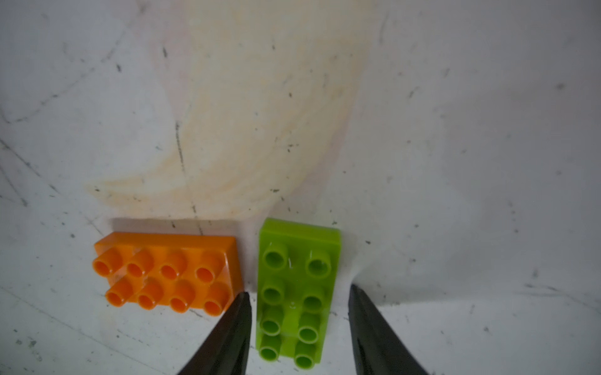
Q: does the long orange brick at (169,272) fall within 90 millimeters of gripper tips
A: Yes
Q: How far up or down in the gripper frame must the TCP shift to be aligned with the long green brick at (298,257) (mm)?
A: About 29 millimeters up.
